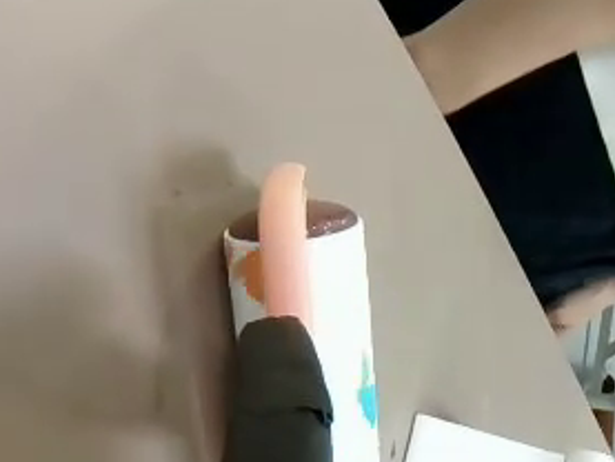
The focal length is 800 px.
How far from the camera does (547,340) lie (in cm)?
62.1

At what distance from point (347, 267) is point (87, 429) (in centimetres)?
9.0

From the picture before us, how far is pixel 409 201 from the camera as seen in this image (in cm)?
38.5

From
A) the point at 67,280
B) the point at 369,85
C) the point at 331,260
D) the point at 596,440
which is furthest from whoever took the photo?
the point at 596,440

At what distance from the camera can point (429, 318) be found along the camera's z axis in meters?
0.408

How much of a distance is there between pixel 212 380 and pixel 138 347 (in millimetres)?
38

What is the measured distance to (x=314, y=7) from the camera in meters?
0.309

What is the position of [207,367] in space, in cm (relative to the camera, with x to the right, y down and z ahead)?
(-3.2, 4.4, 25.4)

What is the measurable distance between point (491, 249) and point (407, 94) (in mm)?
150

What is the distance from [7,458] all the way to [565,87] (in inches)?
22.90

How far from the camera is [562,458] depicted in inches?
15.71

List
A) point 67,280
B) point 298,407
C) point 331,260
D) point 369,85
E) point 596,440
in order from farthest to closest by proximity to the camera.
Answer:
1. point 596,440
2. point 369,85
3. point 331,260
4. point 67,280
5. point 298,407

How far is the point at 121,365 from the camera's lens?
0.726ft

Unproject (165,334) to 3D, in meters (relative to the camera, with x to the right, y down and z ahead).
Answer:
(-0.043, 0.031, 0.237)

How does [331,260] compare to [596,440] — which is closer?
[331,260]

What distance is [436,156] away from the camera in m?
0.410

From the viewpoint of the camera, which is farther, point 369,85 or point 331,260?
point 369,85

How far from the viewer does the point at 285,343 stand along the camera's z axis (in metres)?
0.182

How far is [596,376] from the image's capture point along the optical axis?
152.1 centimetres

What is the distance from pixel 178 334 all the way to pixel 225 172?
0.056 metres

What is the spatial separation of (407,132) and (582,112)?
1.095 ft

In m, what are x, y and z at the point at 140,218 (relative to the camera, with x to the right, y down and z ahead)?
(-0.048, -0.004, 0.227)

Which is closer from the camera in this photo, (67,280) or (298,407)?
(298,407)
